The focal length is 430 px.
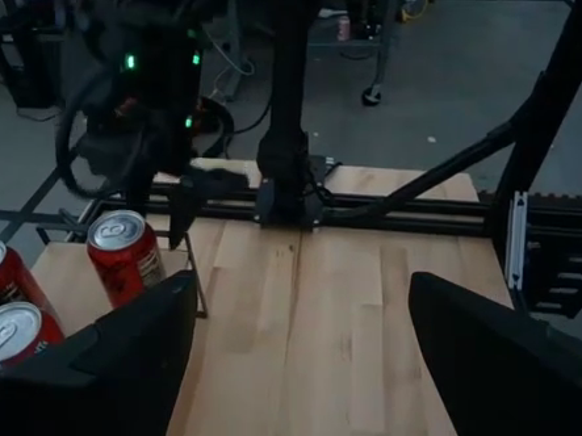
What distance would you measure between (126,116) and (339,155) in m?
2.08

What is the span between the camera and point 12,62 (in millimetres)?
2699

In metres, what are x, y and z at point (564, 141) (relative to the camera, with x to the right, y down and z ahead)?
(1.596, -0.450, 2.560)

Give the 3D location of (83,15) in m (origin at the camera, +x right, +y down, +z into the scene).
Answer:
(-0.158, -0.154, 0.312)

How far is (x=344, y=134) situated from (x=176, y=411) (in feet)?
7.19

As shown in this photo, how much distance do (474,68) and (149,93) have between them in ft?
10.93

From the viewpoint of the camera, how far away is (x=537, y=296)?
81.8cm

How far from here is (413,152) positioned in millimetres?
2396

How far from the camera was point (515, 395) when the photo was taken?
7.1cm

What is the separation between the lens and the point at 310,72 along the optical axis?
3162mm

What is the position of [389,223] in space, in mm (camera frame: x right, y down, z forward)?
(175, 11, 773)

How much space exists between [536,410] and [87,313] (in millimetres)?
490

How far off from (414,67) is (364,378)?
307.2 centimetres

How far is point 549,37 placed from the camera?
3606mm

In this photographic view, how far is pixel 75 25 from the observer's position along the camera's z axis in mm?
318

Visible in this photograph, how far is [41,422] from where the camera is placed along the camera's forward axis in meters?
0.04

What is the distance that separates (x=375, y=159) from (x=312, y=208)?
166.2cm

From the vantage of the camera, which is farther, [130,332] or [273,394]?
[273,394]

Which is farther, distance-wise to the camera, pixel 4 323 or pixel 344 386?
pixel 344 386

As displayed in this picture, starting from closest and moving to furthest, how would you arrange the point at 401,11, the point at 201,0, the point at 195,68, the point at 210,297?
the point at 201,0 < the point at 195,68 < the point at 210,297 < the point at 401,11

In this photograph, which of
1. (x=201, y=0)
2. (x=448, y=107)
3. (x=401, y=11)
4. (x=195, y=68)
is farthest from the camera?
(x=401, y=11)

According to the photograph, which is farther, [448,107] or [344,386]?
[448,107]

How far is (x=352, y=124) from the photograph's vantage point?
2.63 metres
